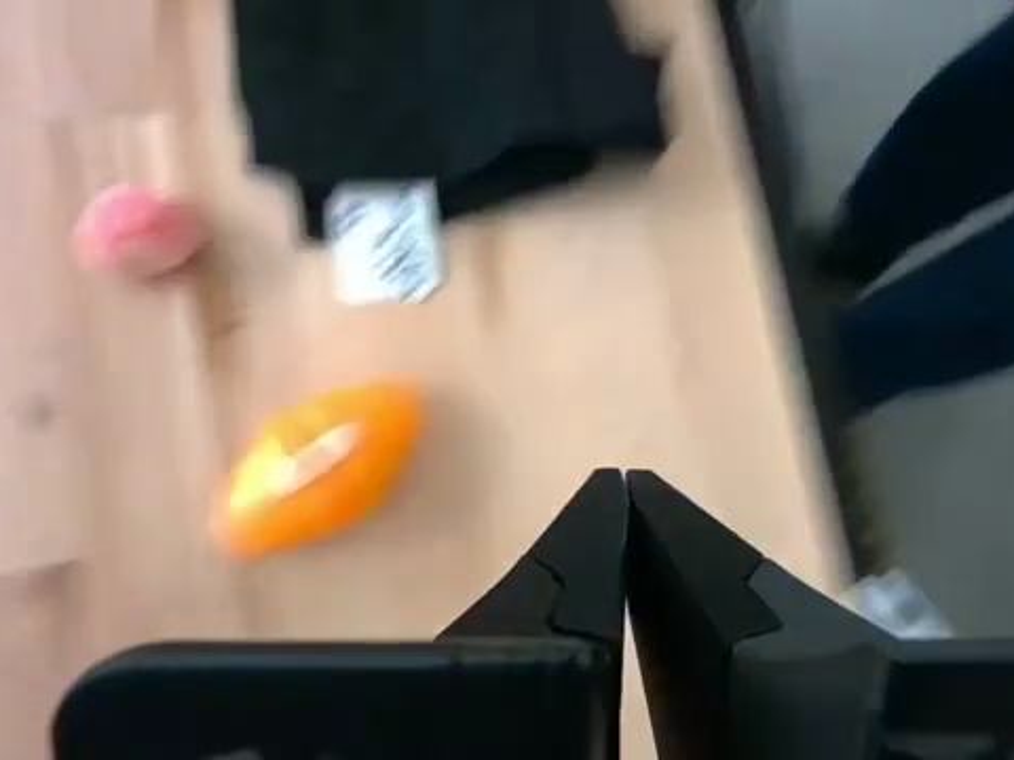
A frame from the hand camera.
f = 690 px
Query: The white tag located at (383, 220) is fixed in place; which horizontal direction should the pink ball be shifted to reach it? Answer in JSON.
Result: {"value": "right"}
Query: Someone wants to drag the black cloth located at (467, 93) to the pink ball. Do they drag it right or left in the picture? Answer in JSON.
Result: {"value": "left"}
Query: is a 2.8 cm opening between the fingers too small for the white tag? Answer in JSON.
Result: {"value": true}
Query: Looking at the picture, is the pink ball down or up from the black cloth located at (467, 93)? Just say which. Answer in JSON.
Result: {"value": "down"}
